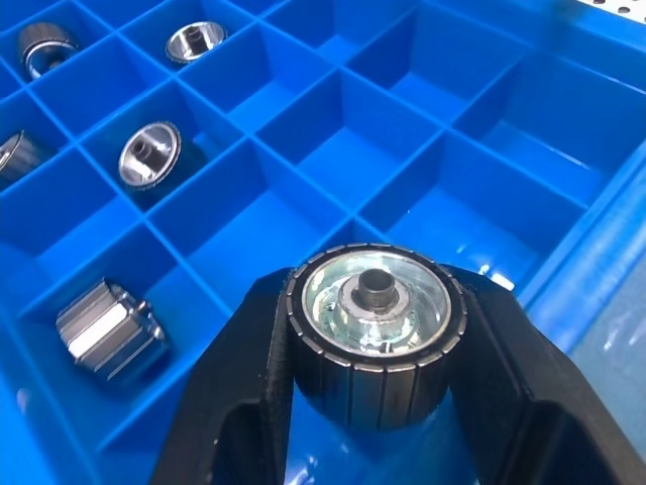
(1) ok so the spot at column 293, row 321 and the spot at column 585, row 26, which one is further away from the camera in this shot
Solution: The spot at column 585, row 26.
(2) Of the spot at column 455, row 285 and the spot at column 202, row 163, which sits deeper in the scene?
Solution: The spot at column 202, row 163.
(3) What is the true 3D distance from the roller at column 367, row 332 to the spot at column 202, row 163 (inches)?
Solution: Approximately 5 inches.
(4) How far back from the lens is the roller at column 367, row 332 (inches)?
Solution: Approximately 3 inches.
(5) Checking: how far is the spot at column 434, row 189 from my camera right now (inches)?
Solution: Approximately 7 inches.
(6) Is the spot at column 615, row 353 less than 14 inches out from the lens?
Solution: Yes.
